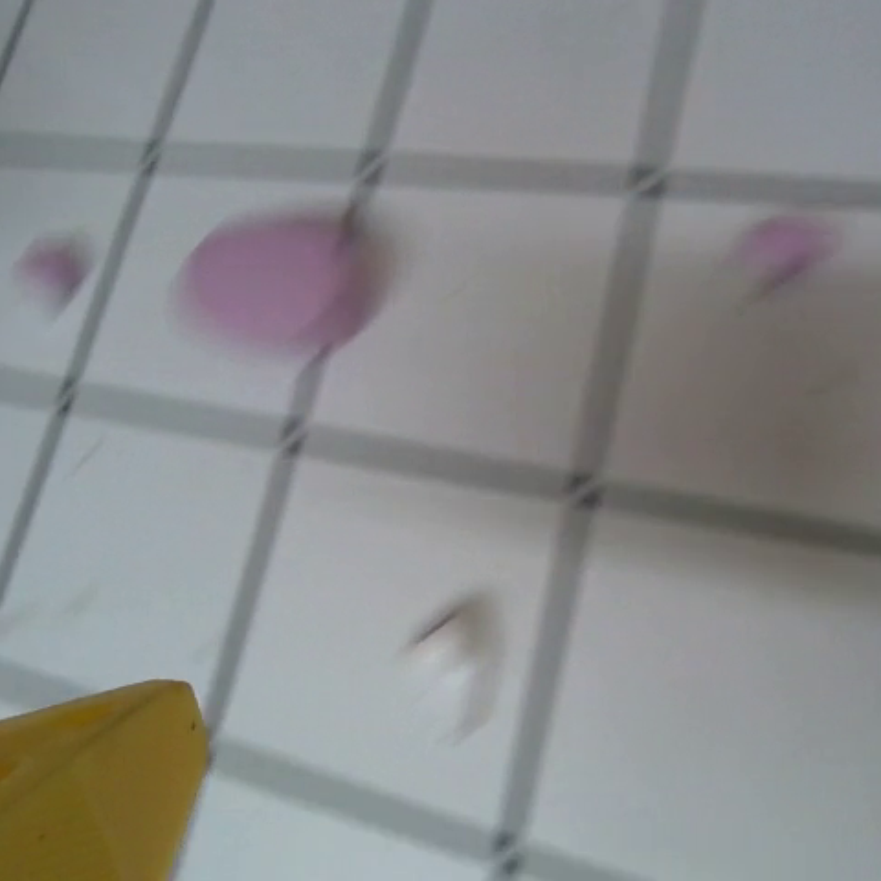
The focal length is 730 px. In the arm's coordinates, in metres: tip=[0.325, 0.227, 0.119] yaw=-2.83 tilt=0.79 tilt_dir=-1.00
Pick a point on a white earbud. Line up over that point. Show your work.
White earbud: at (457, 652)
Spot straight below the gripper: (653, 689)
Offset right in the image ≈ -0.054 m
Offset up in the image ≈ 0.010 m
Image right, in the arm's axes = (cos(yaw), sin(yaw)) = (cos(-2.83), sin(-2.83)) = (-0.952, -0.307)
Image up, in the arm's axes = (-sin(yaw), cos(yaw)) = (0.307, -0.952)
Move = offset right · image right + offset up · image up = -0.054 · (-0.952, -0.307) + 0.010 · (0.307, -0.952) = (0.054, 0.007) m
Target = tip + move = (0.325, 0.227) + (0.054, 0.007) = (0.379, 0.234) m
Distance to move = √(0.054² + 0.007²) = 0.054 m
Lined up to begin with (within 0.02 m)? 0.054 ≥ 0.02, so no
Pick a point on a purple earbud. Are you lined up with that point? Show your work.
Purple earbud: at (54, 267)
Spot straight below the gripper: (653, 689)
Offset right in the image ≈ -0.226 m
Offset up in the image ≈ 0.159 m
Image right, in the arm's axes = (cos(yaw), sin(yaw)) = (cos(-2.83), sin(-2.83)) = (-0.952, -0.307)
Image up, in the arm's axes = (-sin(yaw), cos(yaw)) = (0.307, -0.952)
Move = offset right · image right + offset up · image up = -0.226 · (-0.952, -0.307) + 0.159 · (0.307, -0.952) = (0.264, -0.082) m
Target = tip + move = (0.325, 0.227) + (0.264, -0.082) = (0.589, 0.145) m
Distance to move = √(0.264² + (-0.082)²) = 0.276 m
Lined up (within 0.02 m)? 0.276 ≥ 0.02, so no
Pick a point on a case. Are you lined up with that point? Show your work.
Case: at (283, 281)
Spot straight below the gripper: (653, 689)
Offset right in the image ≈ -0.105 m
Offset up in the image ≈ 0.122 m
Image right, in the arm's axes = (cos(yaw), sin(yaw)) = (cos(-2.83), sin(-2.83)) = (-0.952, -0.307)
Image up, in the arm's axes = (-sin(yaw), cos(yaw)) = (0.307, -0.952)
Move = offset right · image right + offset up · image up = -0.105 · (-0.952, -0.307) + 0.122 · (0.307, -0.952) = (0.137, -0.084) m
Target = tip + move = (0.325, 0.227) + (0.137, -0.084) = (0.462, 0.143) m
Distance to move = √(0.137² + (-0.084)²) = 0.161 m
Lined up (within 0.02 m)? 0.161 ≥ 0.02, so no
